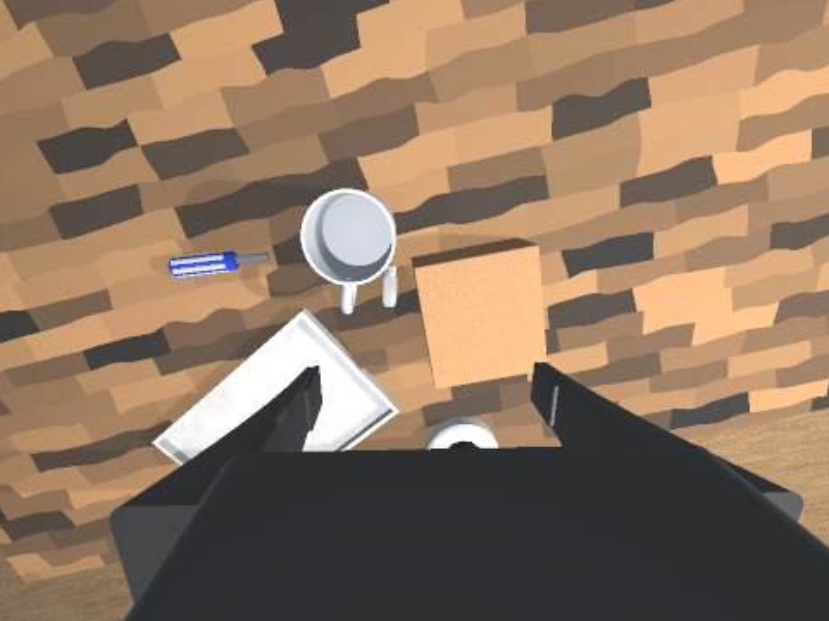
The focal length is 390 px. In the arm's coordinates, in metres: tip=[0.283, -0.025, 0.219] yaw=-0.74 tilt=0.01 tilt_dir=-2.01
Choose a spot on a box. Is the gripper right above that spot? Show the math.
Box: pixel (481, 311)
Where the gripper would land: (405, 258)
Gap right in the picture ≈ 0.070 m
Gap up in the picture ≈ -0.041 m
Picture right, in the arm's axes = (cos(yaw), sin(yaw)) = (cos(-0.74), sin(-0.74)) = (0.738, -0.674)
Picture up, in the arm's axes = (-sin(yaw), cos(yaw)) = (0.674, 0.738)
Move = gap right × picture right + gap up × picture up = 0.070 × (0.738, -0.674) + (-0.041) × (0.674, 0.738) = (0.024, -0.077) m
New position = tip + move = (0.283, -0.025) + (0.024, -0.077) = (0.307, -0.102) m
Length of the move = √(0.024² + (-0.077)²) = 0.081 m
Lined up (within 0.02 m)? 0.081 ≥ 0.02, so no
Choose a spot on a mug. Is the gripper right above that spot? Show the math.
Mug: pixel (349, 238)
Where the gripper would land: (405, 258)
Gap right in the picture ≈ -0.060 m
Gap up in the picture ≈ 0.023 m
Picture right, in the arm's axes = (cos(yaw), sin(yaw)) = (cos(-0.74), sin(-0.74)) = (0.738, -0.674)
Picture up, in the arm's axes = (-sin(yaw), cos(yaw)) = (0.674, 0.738)
Move = gap right × picture right + gap up × picture up = -0.060 × (0.738, -0.674) + 0.023 × (0.674, 0.738) = (-0.029, 0.057) m
New position = tip + move = (0.283, -0.025) + (-0.029, 0.057) = (0.254, 0.032) m
Length of the move = √((-0.029)² + 0.057²) = 0.064 m
Lined up (within 0.02 m)? 0.064 ≥ 0.02, so no
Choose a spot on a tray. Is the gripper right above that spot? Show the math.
Tray: pixel (268, 375)
Where the gripper would land: (405, 258)
Gap right in the picture ≈ -0.164 m
Gap up in the picture ≈ -0.133 m
Picture right, in the arm's axes = (cos(yaw), sin(yaw)) = (cos(-0.74), sin(-0.74)) = (0.738, -0.674)
Picture up, in the arm's axes = (-sin(yaw), cos(yaw)) = (0.674, 0.738)
Move = gap right × picture right + gap up × picture up = -0.164 × (0.738, -0.674) + (-0.133) × (0.674, 0.738) = (-0.211, 0.012) m
New position = tip + move = (0.283, -0.025) + (-0.211, 0.012) = (0.072, -0.013) m
Length of the move = √((-0.211)² + 0.012²) = 0.211 m
Lined up (within 0.02 m)? 0.211 ≥ 0.02, so no
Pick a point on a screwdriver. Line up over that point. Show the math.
Screwdriver: pixel (212, 263)
Where the gripper would land: (405, 258)
Gap right in the picture ≈ -0.199 m
Gap up in the picture ≈ 0.001 m
Picture right, in the arm's axes = (cos(yaw), sin(yaw)) = (cos(-0.74), sin(-0.74)) = (0.738, -0.674)
Picture up, in the arm's axes = (-sin(yaw), cos(yaw)) = (0.674, 0.738)
Move = gap right × picture right + gap up × picture up = -0.199 × (0.738, -0.674) + 0.001 × (0.674, 0.738) = (-0.146, 0.135) m
New position = tip + move = (0.283, -0.025) + (-0.146, 0.135) = (0.137, 0.110) m
Length of the move = √((-0.146)² + 0.135²) = 0.199 m
Lined up before the move (within 0.02 m)? 0.199 ≥ 0.02, so no
